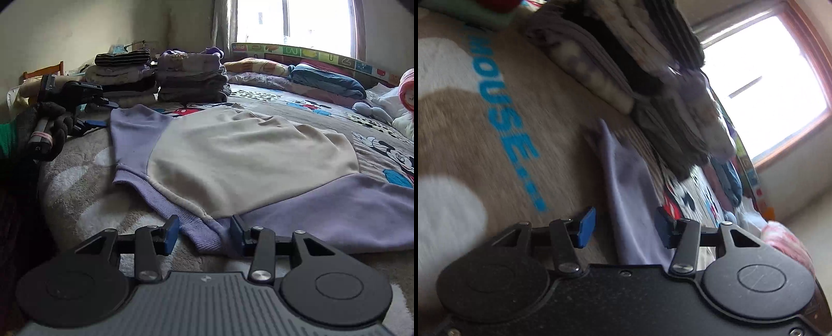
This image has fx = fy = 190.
how far between the folded stacks at (191, 77) and the sweatshirt at (233, 160)
In cm, please. Just the number. 47.9
I'm wondering how far pixel (42, 120) is from pixel (193, 146). In cm, please. Just the number. 25.0
What distance separates the folded stacks at (191, 77) from the camera (cm)? Just the number. 59.5
Is pixel (295, 196) nearer the camera than pixel (42, 120), or is it the reverse? pixel (295, 196)
For this image, is the sweatshirt at (233, 160) less than 20 cm away from the camera? no
Depth of pixel (345, 215) from the viewer (cm)? Just the number. 14.7
Between pixel (345, 215) and pixel (328, 72), how far is it (cm)? Just the number. 133.4
Tell me how far into the scene pixel (193, 146) sits, measured from the camera. In cm, please. Just the number. 27.4
